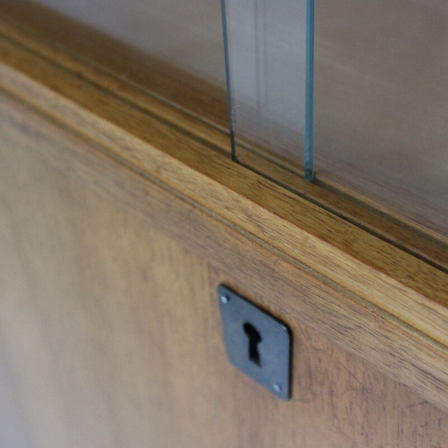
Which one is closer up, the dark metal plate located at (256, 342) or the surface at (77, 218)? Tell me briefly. Should be the dark metal plate located at (256, 342).
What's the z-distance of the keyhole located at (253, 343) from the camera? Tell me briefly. The depth is 32.7 cm.
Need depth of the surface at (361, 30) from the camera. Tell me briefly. The surface at (361, 30) sits about 30.3 cm away.
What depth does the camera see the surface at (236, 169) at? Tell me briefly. Estimated at 30.2 cm.
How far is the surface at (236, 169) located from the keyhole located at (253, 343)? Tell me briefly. The distance is about 6.1 cm.
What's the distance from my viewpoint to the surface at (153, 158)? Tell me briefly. The surface at (153, 158) sits about 31.6 cm away.
